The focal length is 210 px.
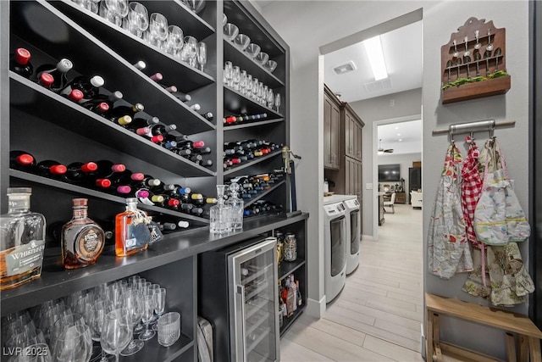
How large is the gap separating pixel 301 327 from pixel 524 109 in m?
2.32

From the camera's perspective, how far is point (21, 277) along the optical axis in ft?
1.99

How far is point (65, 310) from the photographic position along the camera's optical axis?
84 cm

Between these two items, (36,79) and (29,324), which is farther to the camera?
(36,79)

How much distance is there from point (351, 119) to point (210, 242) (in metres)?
3.96

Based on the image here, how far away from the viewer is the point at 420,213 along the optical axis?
9.23m

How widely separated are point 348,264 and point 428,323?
1430mm

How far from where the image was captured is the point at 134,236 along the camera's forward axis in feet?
2.97

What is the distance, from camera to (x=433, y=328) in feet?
5.17

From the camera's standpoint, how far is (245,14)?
1.66 m

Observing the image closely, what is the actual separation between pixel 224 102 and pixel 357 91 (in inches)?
146

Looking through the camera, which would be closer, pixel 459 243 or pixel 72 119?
pixel 72 119

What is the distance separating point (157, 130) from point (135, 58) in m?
0.43

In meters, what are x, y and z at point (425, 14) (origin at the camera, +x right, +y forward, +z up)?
(1.19, 1.62, 1.27)

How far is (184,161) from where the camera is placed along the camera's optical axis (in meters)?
1.28

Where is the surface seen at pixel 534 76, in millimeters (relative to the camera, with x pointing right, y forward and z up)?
(1642, 1312, 648)

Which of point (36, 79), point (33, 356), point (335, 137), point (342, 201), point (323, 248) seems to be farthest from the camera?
point (335, 137)

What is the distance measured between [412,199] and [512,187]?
1148cm

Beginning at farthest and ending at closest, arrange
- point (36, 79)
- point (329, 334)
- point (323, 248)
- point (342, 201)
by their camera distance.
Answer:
point (342, 201) → point (323, 248) → point (329, 334) → point (36, 79)

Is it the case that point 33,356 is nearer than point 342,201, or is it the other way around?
point 33,356

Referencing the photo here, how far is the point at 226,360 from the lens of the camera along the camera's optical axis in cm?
110

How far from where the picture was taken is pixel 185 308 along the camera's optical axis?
3.37 feet

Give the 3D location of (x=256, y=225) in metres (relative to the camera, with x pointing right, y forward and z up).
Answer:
(-0.11, 1.53, -0.32)
